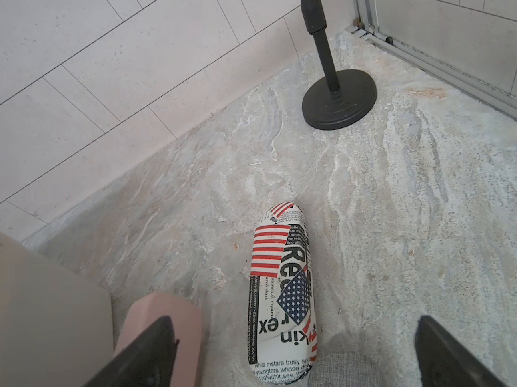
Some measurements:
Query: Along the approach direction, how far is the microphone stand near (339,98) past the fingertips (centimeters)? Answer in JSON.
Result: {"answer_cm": 33.6}
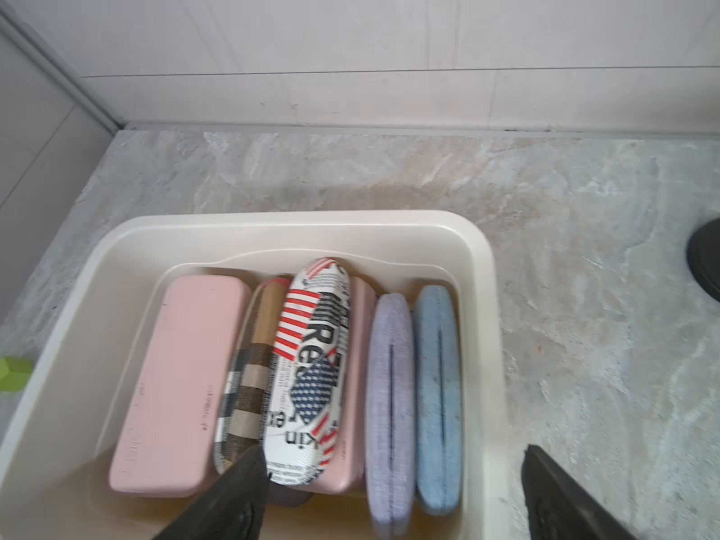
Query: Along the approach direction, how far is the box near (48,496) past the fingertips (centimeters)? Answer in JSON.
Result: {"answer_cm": 6.5}
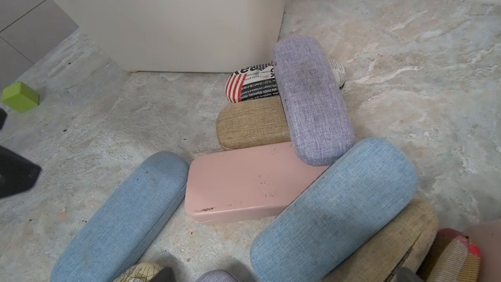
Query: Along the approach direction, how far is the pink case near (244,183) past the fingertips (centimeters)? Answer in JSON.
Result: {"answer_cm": 14.2}
